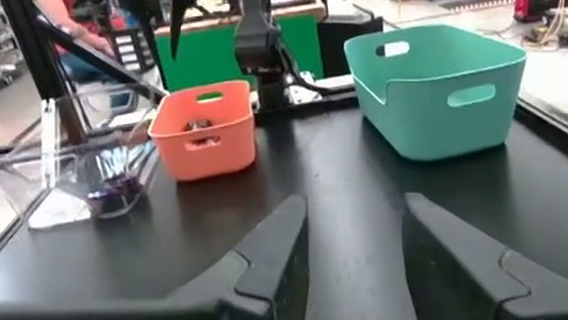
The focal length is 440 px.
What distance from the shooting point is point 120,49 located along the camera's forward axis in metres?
2.161

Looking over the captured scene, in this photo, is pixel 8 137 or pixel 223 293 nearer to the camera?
pixel 223 293

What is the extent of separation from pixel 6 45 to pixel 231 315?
6480 millimetres

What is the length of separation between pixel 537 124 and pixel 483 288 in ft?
2.020

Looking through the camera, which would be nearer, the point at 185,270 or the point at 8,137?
the point at 185,270

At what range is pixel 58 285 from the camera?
46.5 centimetres

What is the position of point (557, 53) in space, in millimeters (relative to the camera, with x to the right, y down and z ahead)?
(2129, -828, 3264)

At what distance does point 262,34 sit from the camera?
71.3 cm

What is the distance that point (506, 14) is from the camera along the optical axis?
4253 millimetres

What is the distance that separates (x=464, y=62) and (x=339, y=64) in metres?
2.061

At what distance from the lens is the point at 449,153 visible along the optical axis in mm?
540

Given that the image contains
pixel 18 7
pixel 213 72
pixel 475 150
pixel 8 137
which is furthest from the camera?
pixel 8 137

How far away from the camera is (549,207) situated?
43.7 centimetres

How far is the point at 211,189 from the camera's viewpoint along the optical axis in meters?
0.594

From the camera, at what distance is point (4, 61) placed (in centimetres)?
528.0

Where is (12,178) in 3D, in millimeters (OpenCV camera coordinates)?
(-325, 22, 546)

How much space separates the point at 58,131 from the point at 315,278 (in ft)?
1.784

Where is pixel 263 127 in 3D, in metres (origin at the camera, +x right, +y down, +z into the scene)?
(-0.034, -0.057, 0.766)

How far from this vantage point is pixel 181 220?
0.536 meters

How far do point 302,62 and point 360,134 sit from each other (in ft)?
4.536

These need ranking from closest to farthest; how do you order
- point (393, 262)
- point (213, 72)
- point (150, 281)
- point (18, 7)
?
point (393, 262) < point (150, 281) < point (18, 7) < point (213, 72)

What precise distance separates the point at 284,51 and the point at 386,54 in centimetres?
17.5

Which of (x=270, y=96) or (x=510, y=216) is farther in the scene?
(x=270, y=96)
